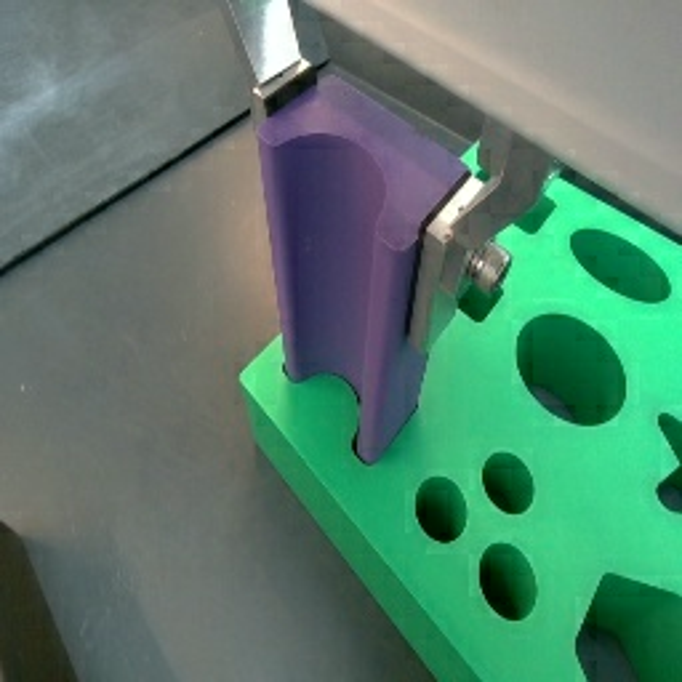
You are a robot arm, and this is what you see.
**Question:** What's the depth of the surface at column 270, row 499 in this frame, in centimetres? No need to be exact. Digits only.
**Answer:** 23

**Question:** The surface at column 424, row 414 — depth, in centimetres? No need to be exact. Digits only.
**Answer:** 19

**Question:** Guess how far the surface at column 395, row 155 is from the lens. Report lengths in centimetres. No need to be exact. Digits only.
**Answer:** 12

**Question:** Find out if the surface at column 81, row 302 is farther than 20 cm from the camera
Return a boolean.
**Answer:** true

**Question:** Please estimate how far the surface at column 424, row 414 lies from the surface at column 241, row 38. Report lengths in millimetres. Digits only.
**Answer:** 137

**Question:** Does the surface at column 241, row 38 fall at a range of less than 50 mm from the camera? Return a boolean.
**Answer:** false

